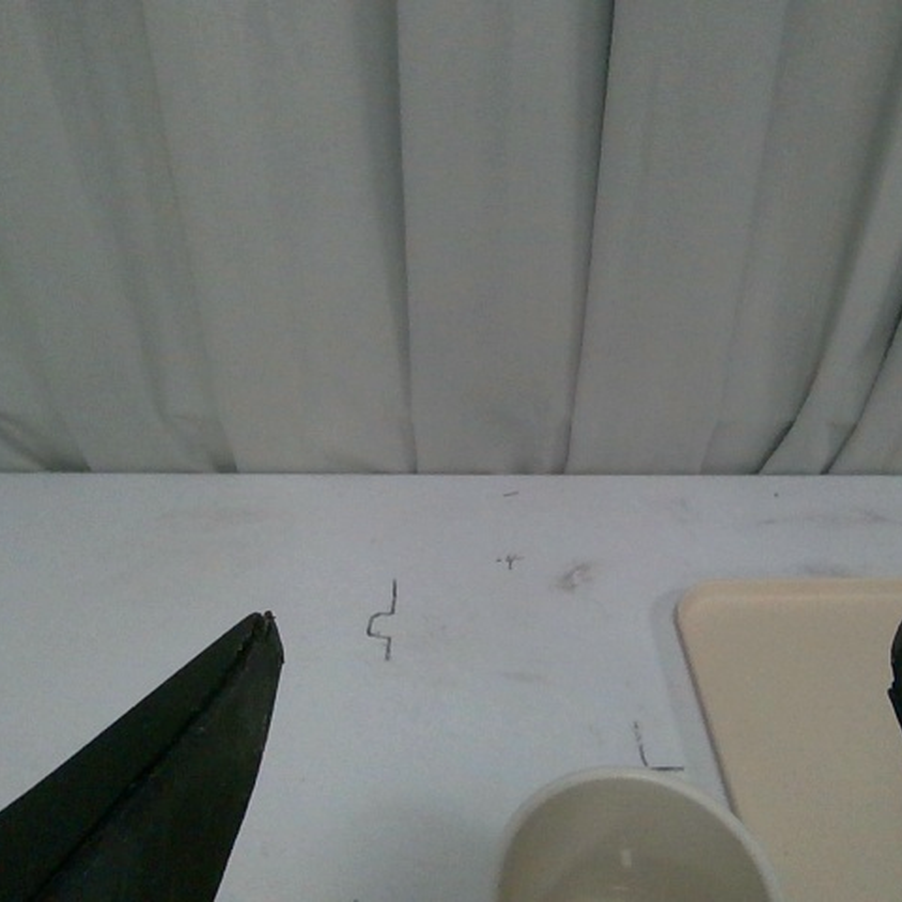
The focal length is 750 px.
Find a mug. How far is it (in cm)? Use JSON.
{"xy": [609, 835], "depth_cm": 29.2}
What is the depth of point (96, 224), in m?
0.469
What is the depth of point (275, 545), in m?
0.532
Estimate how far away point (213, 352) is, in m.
0.524
